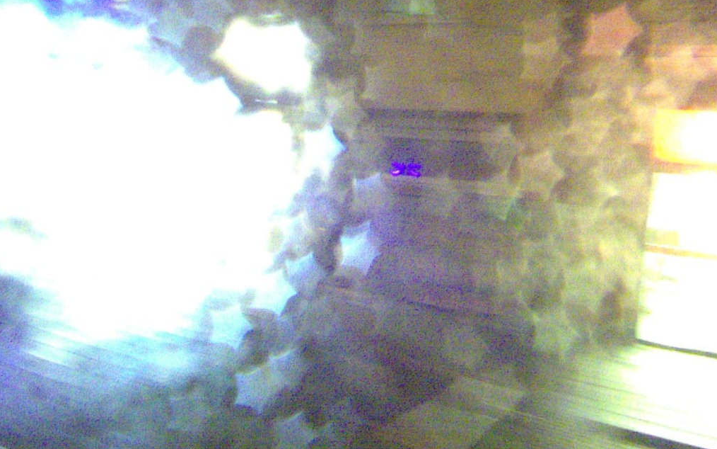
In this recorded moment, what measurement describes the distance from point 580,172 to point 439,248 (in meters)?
4.25

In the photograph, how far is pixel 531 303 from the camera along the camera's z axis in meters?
5.94

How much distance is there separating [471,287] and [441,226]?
567 millimetres

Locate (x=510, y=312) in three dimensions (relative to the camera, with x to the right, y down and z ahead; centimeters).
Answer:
(124, 70, 600)

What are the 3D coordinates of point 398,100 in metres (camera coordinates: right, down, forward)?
(0.55, -1.69, 10.00)

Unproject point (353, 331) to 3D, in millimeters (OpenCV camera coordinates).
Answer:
(-60, 976, 6735)

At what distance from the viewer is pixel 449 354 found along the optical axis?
20.3ft

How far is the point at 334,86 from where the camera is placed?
389cm

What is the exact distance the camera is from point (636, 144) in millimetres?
9512

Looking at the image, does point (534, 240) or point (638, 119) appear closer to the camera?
point (534, 240)

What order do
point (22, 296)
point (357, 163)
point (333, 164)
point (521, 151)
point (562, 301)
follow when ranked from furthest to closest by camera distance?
point (357, 163) > point (521, 151) > point (22, 296) > point (562, 301) > point (333, 164)

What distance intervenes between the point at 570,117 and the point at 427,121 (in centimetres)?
190

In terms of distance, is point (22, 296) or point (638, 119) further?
point (638, 119)

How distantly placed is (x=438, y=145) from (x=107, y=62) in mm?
6964

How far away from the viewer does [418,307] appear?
6333 millimetres

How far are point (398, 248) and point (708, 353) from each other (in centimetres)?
521

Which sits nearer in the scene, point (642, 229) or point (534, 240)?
point (534, 240)

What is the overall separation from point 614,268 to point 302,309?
671 cm

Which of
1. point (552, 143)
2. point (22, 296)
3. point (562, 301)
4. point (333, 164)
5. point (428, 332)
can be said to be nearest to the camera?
point (333, 164)

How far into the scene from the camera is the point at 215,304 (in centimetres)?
829

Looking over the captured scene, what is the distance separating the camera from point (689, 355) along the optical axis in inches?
374

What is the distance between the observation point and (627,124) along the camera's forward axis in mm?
9540

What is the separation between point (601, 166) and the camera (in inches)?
381
